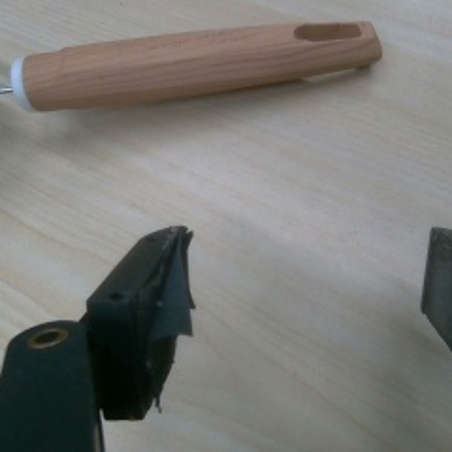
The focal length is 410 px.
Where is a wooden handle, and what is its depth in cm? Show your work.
Position in the image: (144, 70)
Opposite edges: (24, 83), (379, 43)
Apparent size = √((379 - 24)² + (83 - 43)²) = 357 px
Actual size ≈ 12.5 cm
Distance from the camera = focal length × actual size / apparent size = 410 × 12.5 / 357 = 14.4 cm
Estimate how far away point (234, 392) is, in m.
0.125
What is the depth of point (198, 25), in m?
0.167
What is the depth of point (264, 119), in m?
0.151
